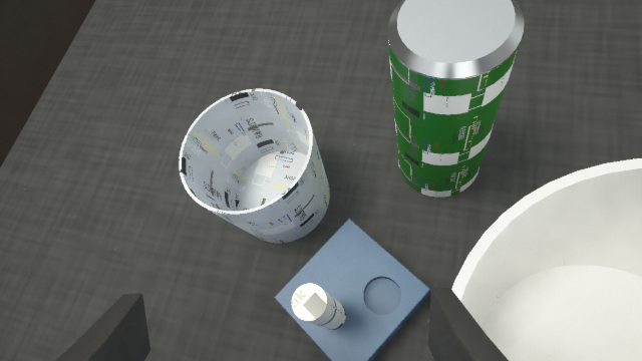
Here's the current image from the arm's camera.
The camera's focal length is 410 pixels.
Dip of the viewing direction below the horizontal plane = 63 degrees
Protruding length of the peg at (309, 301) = 2.2 in
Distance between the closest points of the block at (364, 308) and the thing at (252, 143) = 0.7 in
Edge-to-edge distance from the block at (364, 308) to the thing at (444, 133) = 1.8 in
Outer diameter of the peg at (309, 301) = 0.7 in
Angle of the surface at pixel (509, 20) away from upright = 89 degrees
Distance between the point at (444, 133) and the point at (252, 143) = 5.6 in
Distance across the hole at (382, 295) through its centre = 0.9 in
